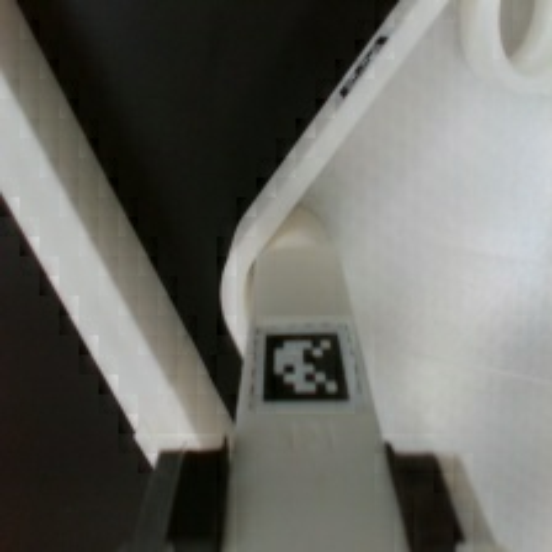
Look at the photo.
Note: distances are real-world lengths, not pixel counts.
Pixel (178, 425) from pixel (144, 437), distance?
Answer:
0.015 meters
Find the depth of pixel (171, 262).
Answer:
0.182 meters
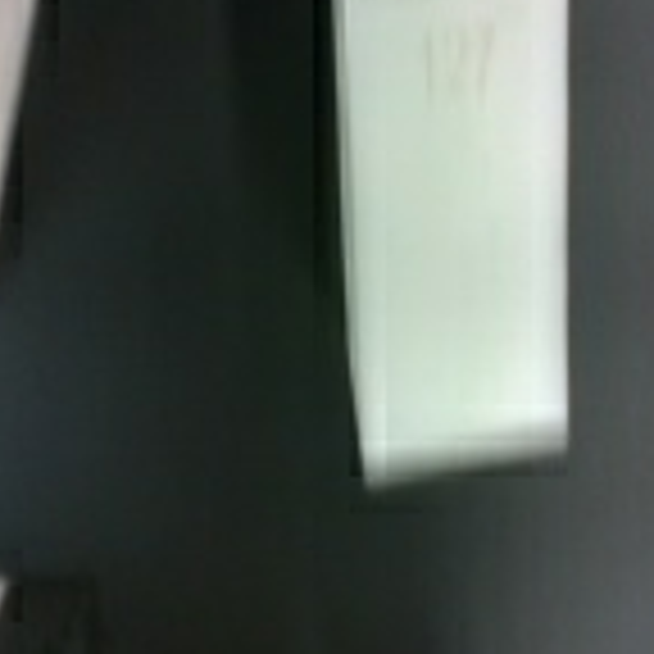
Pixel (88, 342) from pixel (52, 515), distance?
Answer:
0.020 meters
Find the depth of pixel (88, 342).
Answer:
0.131 meters
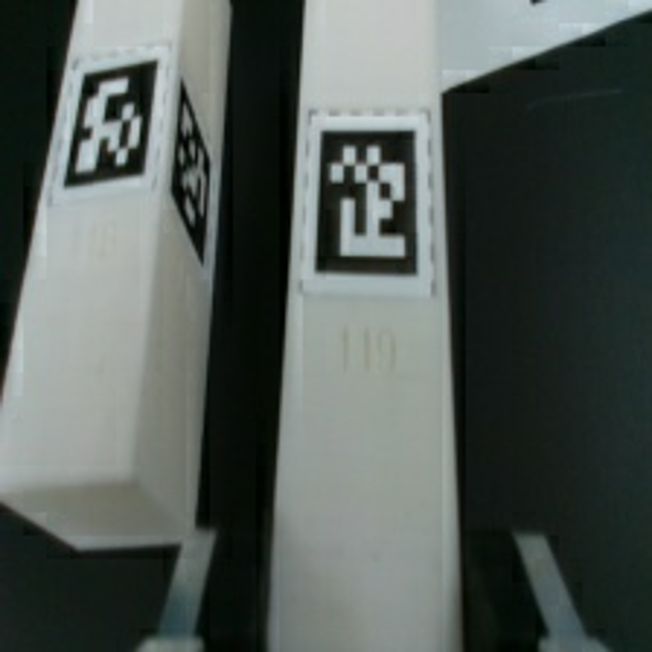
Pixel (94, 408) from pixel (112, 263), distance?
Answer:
0.019 meters
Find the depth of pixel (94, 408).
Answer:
0.091 meters
